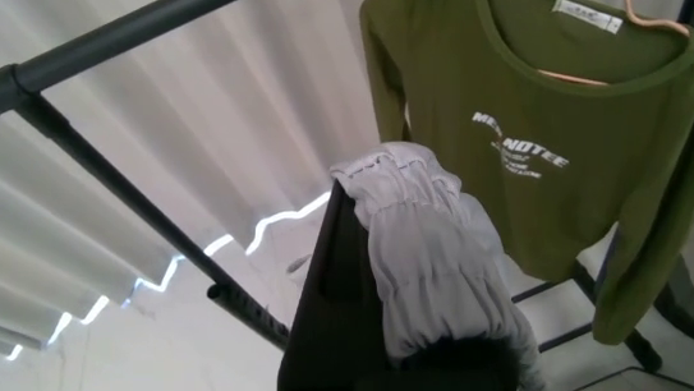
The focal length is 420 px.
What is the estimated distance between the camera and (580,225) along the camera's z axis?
22.90 inches

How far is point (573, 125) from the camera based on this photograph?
45.1 cm

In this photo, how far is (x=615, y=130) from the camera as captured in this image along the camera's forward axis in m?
0.428

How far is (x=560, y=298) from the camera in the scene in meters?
1.172

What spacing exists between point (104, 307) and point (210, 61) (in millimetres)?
1117

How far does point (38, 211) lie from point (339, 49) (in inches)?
39.99

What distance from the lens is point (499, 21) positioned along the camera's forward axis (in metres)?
0.415

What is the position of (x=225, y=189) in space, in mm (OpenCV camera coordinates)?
(-415, -20, 1408)

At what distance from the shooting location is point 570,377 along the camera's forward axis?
105.8 centimetres

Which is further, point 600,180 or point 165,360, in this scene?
point 165,360

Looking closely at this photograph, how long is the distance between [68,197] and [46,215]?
0.306 feet

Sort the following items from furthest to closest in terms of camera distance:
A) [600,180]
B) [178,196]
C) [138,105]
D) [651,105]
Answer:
[178,196] > [138,105] > [600,180] > [651,105]

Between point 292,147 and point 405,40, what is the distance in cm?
90.3

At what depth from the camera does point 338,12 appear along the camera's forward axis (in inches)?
41.92

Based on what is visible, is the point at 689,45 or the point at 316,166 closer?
the point at 689,45

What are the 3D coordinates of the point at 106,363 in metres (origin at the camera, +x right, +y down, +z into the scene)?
(-0.850, 0.595, 1.451)

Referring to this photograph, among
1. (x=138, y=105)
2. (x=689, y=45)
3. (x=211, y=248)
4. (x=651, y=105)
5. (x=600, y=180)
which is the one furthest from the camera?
(x=211, y=248)

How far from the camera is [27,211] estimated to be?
3.944ft

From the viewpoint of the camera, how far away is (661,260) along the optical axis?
53.2 cm

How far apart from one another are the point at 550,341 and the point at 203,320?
1.086 meters

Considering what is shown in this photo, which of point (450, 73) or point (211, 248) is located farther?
point (211, 248)

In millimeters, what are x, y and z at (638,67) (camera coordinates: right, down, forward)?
(258, -114, 370)

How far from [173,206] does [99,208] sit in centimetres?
22.7
